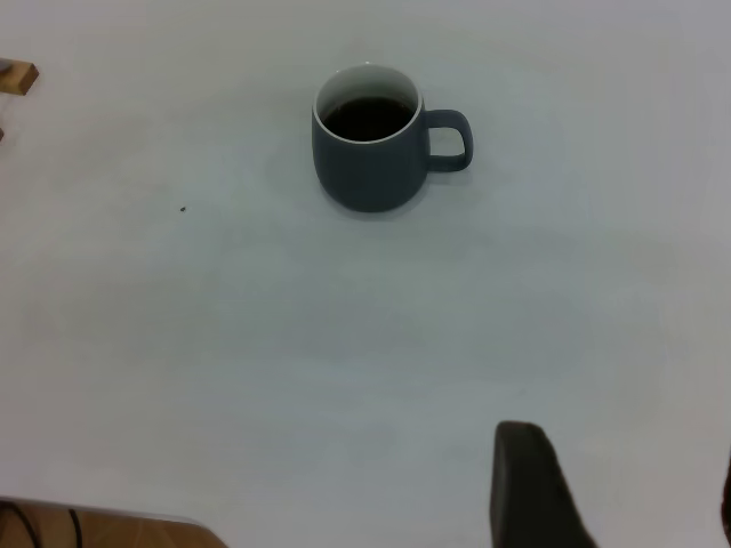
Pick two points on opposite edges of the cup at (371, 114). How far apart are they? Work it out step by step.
True size ~ 10.9 cm
Edges: (345, 68), (417, 192)
Size in the image = sqrt((417 - 345)**2 + (192 - 68)**2) = 143 px
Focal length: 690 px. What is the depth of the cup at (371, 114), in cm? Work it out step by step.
Distance = focal length * true size / size in the image = 690 * 10.9 / 143 = 52.6 cm
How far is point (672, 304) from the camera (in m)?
0.51
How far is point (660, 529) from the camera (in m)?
0.43
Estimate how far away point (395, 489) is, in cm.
45.1
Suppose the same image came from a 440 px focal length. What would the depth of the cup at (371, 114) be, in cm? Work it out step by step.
Distance = focal length * true size / size in the image = 440 * 10.9 / 143 = 33.5 cm
